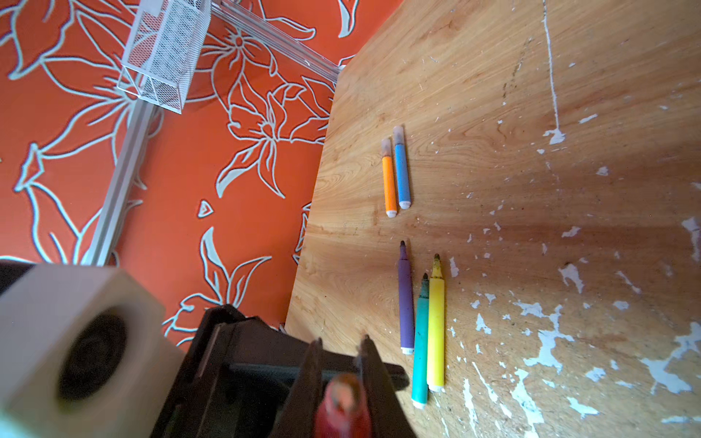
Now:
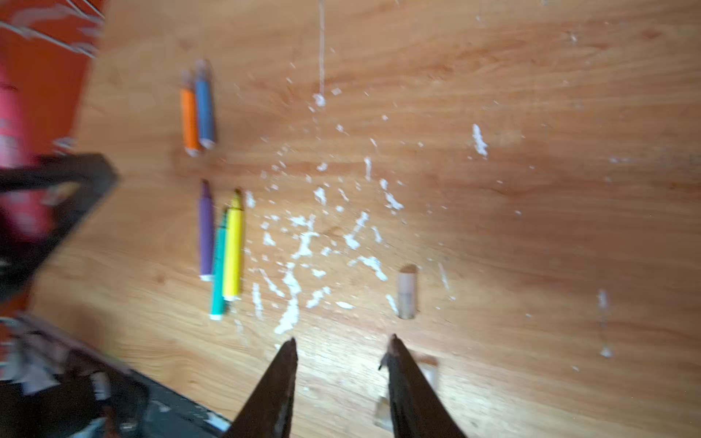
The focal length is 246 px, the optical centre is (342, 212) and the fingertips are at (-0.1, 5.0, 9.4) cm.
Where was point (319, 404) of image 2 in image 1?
out of view
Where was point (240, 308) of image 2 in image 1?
[447, 405]
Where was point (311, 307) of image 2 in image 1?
out of view
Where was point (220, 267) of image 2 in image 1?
[423, 345]
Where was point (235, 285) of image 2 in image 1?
[440, 374]
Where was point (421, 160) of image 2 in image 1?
out of view
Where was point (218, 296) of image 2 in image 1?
[420, 379]
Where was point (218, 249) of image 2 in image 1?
[420, 322]
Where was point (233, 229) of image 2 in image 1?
[434, 301]
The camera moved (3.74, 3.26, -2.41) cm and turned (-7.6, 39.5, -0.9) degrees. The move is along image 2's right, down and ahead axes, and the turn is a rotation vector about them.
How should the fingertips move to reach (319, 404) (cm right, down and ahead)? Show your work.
Match in image 1: out of view, so can't triangulate
Estimated depth ≈ 23.4 cm
Right of the camera ≈ -2.2 cm
Down from the camera ≈ 17.2 cm
From the fingertips = (right, down, depth) - fingertips = (-2.2, 17.2, 23.4) - (-0.1, 5.0, 9.4) = (-2.1, 12.2, 14.0) cm
Between the fingers? no
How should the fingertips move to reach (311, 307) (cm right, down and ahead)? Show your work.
Match in image 1: out of view, so can't triangulate
Estimated depth ≈ 25.3 cm
Right of the camera ≈ -3.2 cm
Down from the camera ≈ 9.3 cm
From the fingertips = (right, down, depth) - fingertips = (-3.2, 9.3, 25.3) - (-0.1, 5.0, 9.4) = (-3.1, 4.3, 15.9) cm
Between the fingers? no
